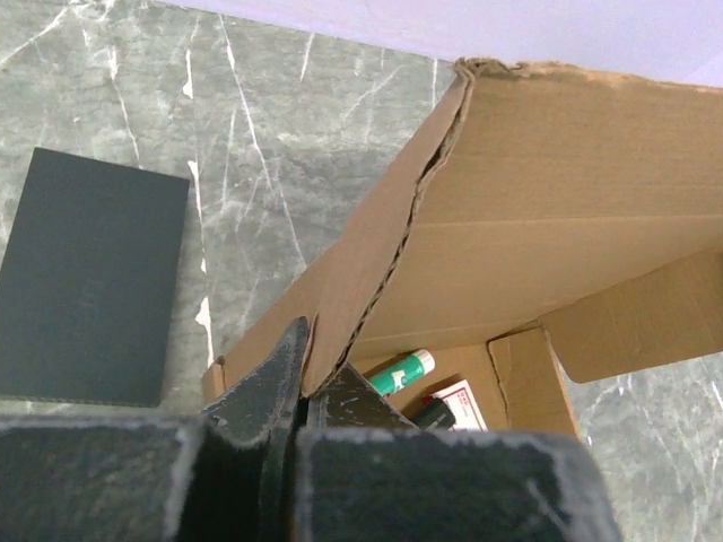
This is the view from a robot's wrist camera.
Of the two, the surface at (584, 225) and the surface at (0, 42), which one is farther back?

surface at (0, 42)

